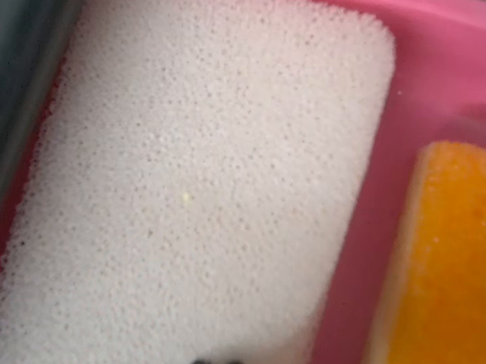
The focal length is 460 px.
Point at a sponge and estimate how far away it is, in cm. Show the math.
Position in the image: (211, 125)
Edges: (14, 224), (322, 303)
Size in the image = √((322 - 14)² + (303 - 224)²) = 318 px
Real size ≈ 6.7 cm
Distance from the camera = focal length · real size / size in the image = 460 · 6.7 / 318 = 9.7 cm
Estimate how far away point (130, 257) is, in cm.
9.7
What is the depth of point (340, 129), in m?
0.100
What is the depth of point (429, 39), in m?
0.101
